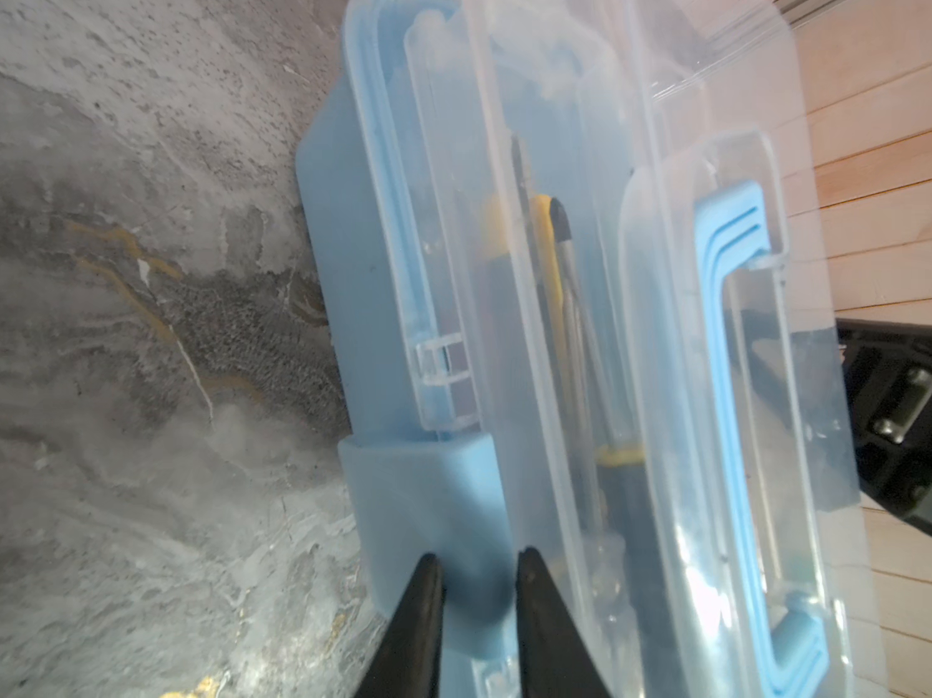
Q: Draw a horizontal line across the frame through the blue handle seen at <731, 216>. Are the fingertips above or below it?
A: Below.
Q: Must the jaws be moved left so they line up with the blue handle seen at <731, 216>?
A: No.
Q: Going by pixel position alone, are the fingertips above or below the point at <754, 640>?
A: Above.
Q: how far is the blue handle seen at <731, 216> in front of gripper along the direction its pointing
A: 33 mm.
